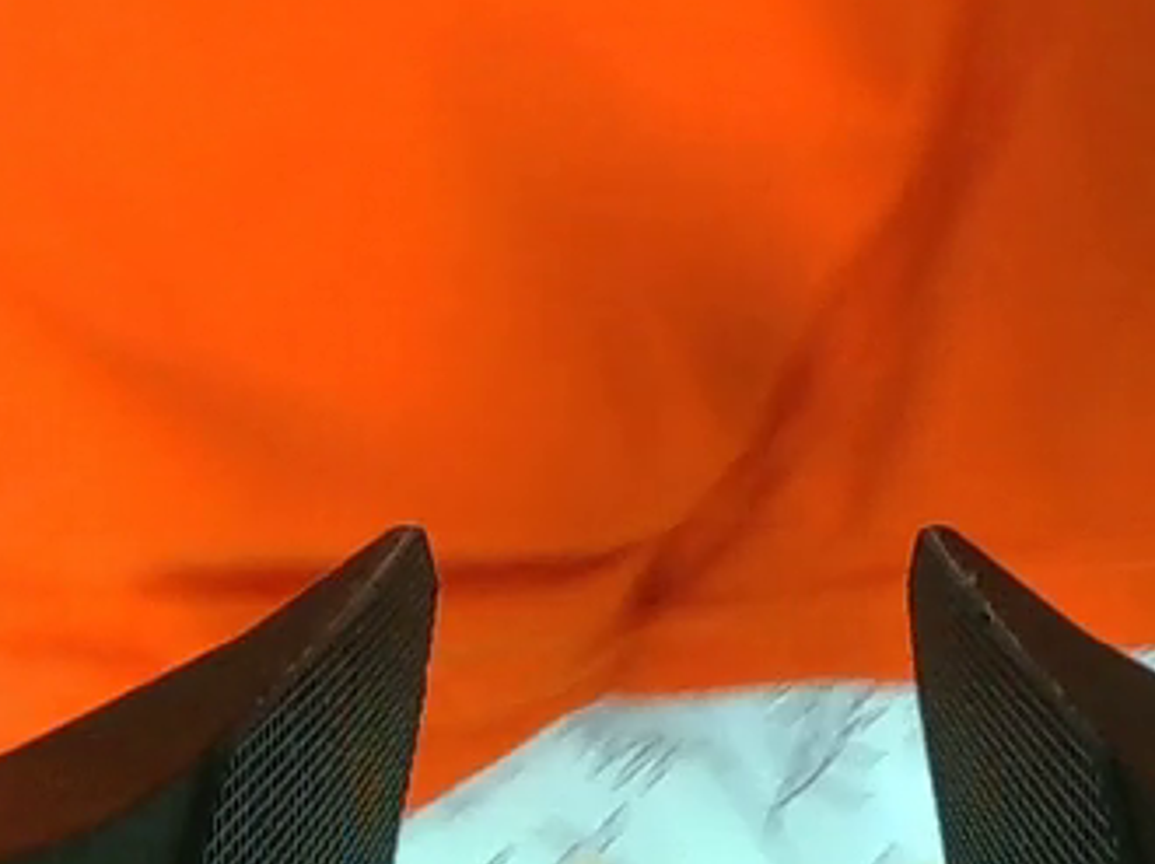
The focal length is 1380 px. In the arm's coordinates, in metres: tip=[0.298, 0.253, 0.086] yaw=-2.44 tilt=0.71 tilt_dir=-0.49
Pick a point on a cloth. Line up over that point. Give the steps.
Cloth: pixel (253, 40)
Spot straight below the gripper: (808, 409)
Gap right in the picture ≈ -0.093 m
Gap up in the picture ≈ 0.056 m
Picture right, in the arm's axes = (cos(yaw), sin(yaw)) = (cos(-2.44), sin(-2.44)) = (-0.764, -0.645)
Picture up, in the arm's axes = (-sin(yaw), cos(yaw)) = (0.645, -0.764)
Move = gap right × picture right + gap up × picture up = -0.093 × (-0.764, -0.645) + 0.056 × (0.645, -0.764) = (0.107, 0.017) m
New position = tip + move = (0.298, 0.253) + (0.107, 0.017) = (0.405, 0.270) m
Length of the move = √(0.107² + 0.017²) = 0.108 m
Lined up before the move (within 0.02 m)? 0.108 ≥ 0.02, so no
